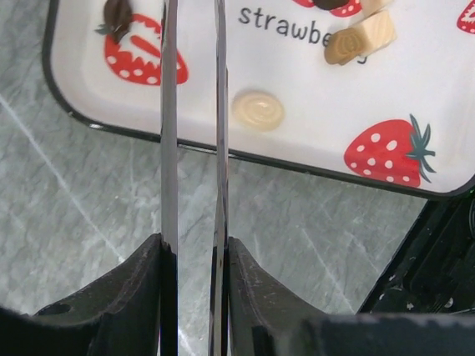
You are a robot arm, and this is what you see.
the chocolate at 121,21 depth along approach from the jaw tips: 16.1 centimeters
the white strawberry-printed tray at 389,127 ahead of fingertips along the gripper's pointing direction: 15.3 centimeters
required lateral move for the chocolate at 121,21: left
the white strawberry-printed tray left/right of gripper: right
